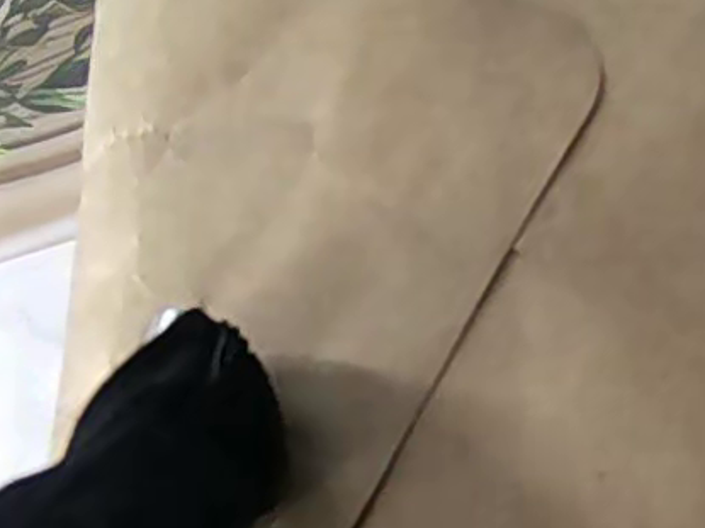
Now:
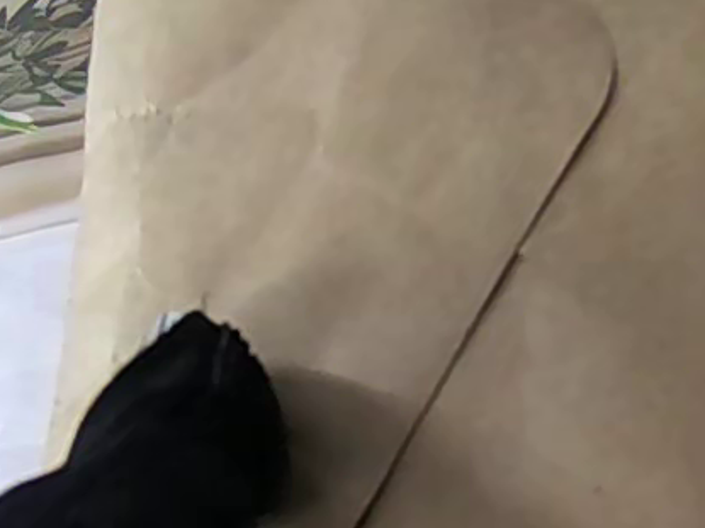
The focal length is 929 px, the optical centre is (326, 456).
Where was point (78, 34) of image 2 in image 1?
[37, 52]
